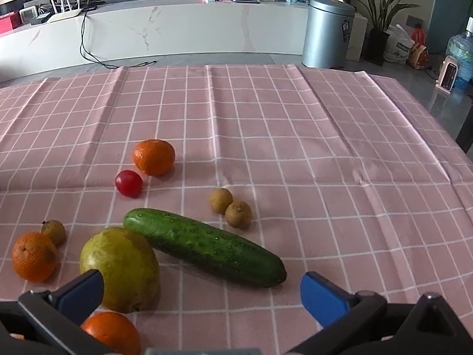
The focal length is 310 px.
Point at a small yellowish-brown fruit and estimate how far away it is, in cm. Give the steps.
Position in the image: (220, 197)
Endpoints: (212, 211), (227, 189)
Apparent size = sqrt((227 - 212)^2 + (211 - 189)^2) = 27 px
Physical size ≈ 2.6 cm
Distance = focal length * physical size / apparent size = 310 * 2.6 / 27 = 29.9 cm
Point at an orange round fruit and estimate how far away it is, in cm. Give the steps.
Position in the image: (154, 156)
Endpoints: (132, 157), (174, 157)
Apparent size = 174 - 132 = 42 px
Physical size ≈ 4.7 cm
Distance = focal length * physical size / apparent size = 310 * 4.7 / 42 = 34.7 cm
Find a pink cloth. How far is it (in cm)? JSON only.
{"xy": [358, 189], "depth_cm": 33.6}
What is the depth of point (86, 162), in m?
0.369
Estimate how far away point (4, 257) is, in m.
0.277
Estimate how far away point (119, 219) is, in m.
0.310
